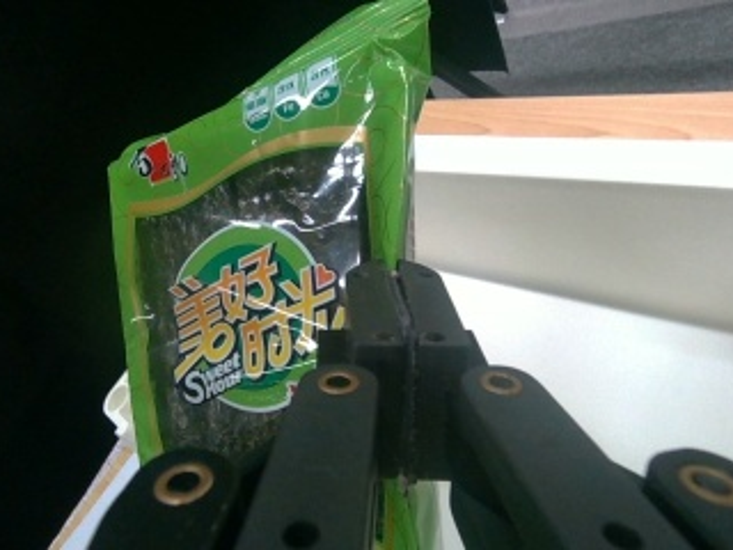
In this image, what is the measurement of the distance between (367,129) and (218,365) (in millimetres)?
75

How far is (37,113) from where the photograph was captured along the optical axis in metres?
0.868

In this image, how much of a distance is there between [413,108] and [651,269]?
0.157 meters

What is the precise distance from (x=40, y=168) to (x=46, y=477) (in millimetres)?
610

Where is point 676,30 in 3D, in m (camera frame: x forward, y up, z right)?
(1.276, 0.616, 0.781)

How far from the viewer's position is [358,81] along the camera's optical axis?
12.5 cm

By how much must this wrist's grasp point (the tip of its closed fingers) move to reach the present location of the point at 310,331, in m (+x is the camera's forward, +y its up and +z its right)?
(0.012, -0.008, -0.019)

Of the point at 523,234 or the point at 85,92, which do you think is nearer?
the point at 523,234

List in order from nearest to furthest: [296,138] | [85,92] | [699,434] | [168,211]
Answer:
[296,138], [168,211], [699,434], [85,92]

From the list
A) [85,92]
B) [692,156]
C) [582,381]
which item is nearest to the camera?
[582,381]

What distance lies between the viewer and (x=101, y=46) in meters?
0.918

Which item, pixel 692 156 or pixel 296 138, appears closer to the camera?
pixel 296 138

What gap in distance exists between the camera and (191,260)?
5.76 inches

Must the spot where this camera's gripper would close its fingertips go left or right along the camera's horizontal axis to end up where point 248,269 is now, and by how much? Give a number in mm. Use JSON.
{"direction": "left", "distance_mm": 37}

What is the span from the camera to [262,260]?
0.135 meters

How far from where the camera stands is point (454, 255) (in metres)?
0.302

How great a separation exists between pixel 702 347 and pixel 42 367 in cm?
106.8

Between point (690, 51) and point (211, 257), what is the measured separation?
1.451m

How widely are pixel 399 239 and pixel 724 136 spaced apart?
280mm

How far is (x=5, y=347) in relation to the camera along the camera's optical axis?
35.06 inches

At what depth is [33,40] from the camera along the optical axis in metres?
0.837

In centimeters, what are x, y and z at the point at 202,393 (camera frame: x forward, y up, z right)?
(13.9, -3.3, -4.6)

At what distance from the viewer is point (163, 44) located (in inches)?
39.48

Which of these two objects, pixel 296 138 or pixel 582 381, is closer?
pixel 296 138

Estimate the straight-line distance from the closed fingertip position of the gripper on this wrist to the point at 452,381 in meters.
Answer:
0.035

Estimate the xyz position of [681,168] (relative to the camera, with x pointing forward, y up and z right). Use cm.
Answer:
(28.4, 6.0, 17.6)

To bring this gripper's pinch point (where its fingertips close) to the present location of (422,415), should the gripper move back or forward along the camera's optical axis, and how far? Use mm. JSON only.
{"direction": "back", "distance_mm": 32}
